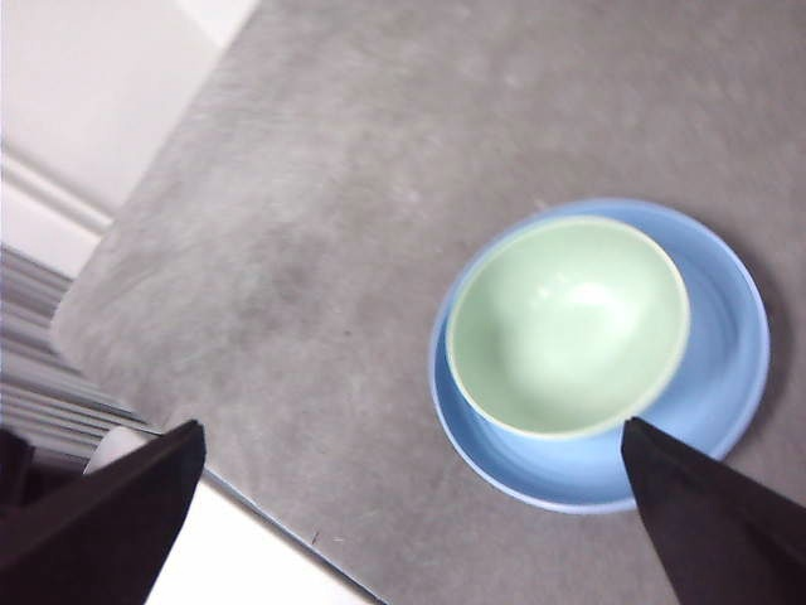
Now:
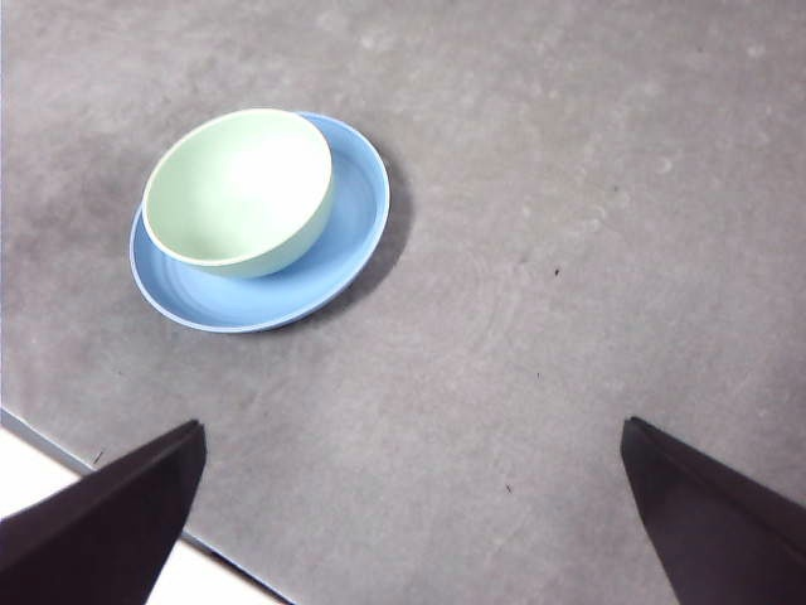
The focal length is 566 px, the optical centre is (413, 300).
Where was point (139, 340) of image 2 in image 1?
[335, 422]
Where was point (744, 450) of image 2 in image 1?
out of view
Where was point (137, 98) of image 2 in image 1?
[309, 184]
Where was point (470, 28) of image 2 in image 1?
[623, 36]
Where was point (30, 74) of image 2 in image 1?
[223, 177]
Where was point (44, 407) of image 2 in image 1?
[266, 489]
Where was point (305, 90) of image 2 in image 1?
[455, 145]
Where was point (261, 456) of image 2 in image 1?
[457, 543]
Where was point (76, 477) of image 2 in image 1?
[298, 557]
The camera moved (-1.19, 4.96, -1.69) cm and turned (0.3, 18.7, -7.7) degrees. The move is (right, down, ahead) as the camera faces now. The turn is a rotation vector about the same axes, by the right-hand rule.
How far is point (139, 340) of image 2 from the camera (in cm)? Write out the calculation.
Same point in image 1: (335, 422)
Lens distortion: small
With the camera's turn undone = (335, 422) rotated by (-0.3, -18.7, 7.7) degrees = (112, 413)
Parallax in y = 413 − 340 = 73 px
Pixels from centre = 413 − 300 = 113 px
Depth = (focal length × move down − pixels from centre × move ahead) / parallax = (566 × 4.96 − 113 × (-1.69)) / 73 = (2807.36 − (-190.97)) / 73 = 2998.33 / 73 = 41.1 cm
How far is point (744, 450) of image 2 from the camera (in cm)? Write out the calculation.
Same point in image 1: out of view, so can't triangulate
Estimated depth ≈ 31.8 cm
